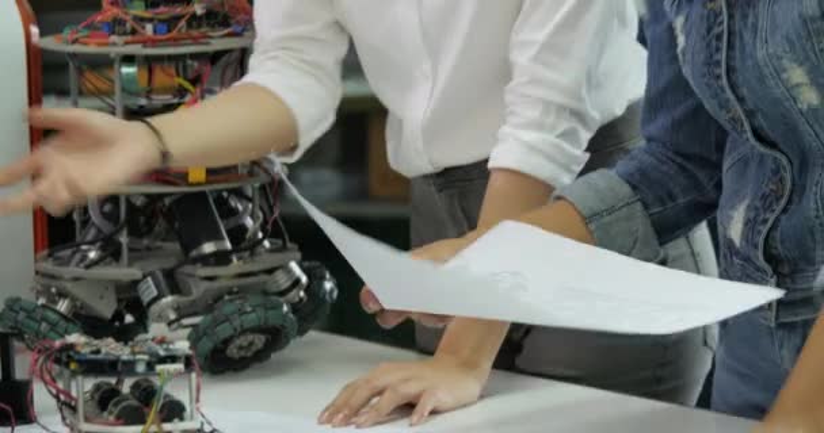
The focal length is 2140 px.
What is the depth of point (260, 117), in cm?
196.6
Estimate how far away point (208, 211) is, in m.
2.034
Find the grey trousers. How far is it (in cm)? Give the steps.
Position in the image: (563, 345)
Opposite edges: (430, 175), (698, 389)
Apparent size = √((698 − 430)² + (389 − 175)²) = 343 px
Physical size ≈ 33.0 cm
Depth = focal length × physical size / apparent size = 2140 × 33.0 / 343 = 205.9 cm
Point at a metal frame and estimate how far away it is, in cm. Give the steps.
Position in the image: (122, 104)
Opposite edges: (128, 264), (141, 45)
Apparent size = √((141 − 128)² + (264 − 45)²) = 219 px
Physical size ≈ 20.9 cm
Depth = focal length × physical size / apparent size = 2140 × 20.9 / 219 = 204.2 cm
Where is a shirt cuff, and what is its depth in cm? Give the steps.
Position in the image: (614, 215)
Opposite edges: (579, 179), (662, 261)
Apparent size = √((662 − 579)² + (261 − 179)²) = 117 px
Physical size ≈ 9.7 cm
Depth = focal length × physical size / apparent size = 2140 × 9.7 / 117 = 177.4 cm
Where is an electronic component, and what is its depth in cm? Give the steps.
Position in the image: (199, 229)
Opposite edges: (180, 196), (221, 264)
Apparent size = √((221 − 180)² + (264 − 196)²) = 79 px
Physical size ≈ 7.5 cm
Depth = focal length × physical size / apparent size = 2140 × 7.5 / 79 = 203.2 cm
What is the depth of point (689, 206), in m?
1.792
